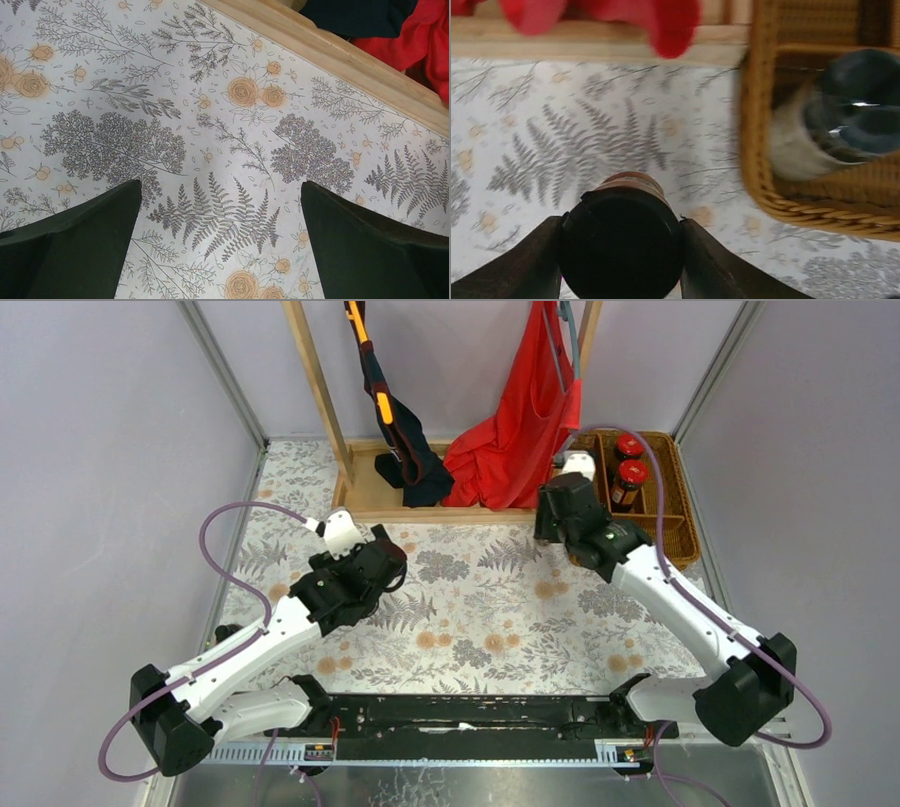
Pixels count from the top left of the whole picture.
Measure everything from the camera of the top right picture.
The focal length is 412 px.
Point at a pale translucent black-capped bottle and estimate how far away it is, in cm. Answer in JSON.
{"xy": [838, 115], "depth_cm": 22.4}
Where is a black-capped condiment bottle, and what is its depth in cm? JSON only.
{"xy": [620, 246], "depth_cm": 12.8}
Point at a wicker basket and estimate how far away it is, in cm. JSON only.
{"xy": [824, 215], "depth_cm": 28.0}
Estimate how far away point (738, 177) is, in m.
0.347
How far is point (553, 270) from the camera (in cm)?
12.0
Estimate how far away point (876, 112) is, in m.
0.222
